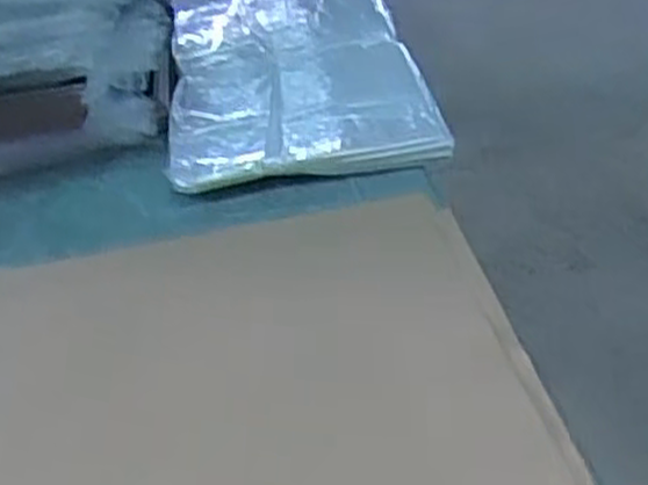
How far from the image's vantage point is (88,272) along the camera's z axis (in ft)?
2.271

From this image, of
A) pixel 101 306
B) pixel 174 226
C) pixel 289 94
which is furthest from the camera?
pixel 289 94

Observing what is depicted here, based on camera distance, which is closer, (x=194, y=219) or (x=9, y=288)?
(x=9, y=288)

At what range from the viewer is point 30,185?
885 millimetres

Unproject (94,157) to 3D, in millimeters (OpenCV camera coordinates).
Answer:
(-221, -82, 899)

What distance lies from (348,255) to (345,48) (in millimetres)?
397

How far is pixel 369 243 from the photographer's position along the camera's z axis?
69.9cm

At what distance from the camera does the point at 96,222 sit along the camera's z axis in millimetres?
837

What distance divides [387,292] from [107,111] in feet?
1.225

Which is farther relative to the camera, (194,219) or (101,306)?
(194,219)

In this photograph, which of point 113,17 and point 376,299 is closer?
point 376,299

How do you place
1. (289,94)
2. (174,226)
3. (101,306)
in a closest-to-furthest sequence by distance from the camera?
(101,306) < (174,226) < (289,94)

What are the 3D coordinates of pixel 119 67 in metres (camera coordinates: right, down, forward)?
(-0.192, -0.164, 0.873)

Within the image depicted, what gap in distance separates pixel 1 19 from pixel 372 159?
34.8 centimetres

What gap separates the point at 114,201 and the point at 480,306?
35.9 centimetres

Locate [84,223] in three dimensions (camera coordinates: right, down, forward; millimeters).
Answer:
(-216, -17, 839)

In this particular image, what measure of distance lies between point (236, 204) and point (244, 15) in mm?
406

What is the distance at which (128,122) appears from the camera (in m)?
0.911

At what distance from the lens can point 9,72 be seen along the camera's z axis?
81.1cm

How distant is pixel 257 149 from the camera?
2.800 ft

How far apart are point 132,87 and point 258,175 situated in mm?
171

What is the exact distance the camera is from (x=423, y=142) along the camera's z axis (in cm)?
82.8

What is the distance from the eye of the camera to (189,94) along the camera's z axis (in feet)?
3.179
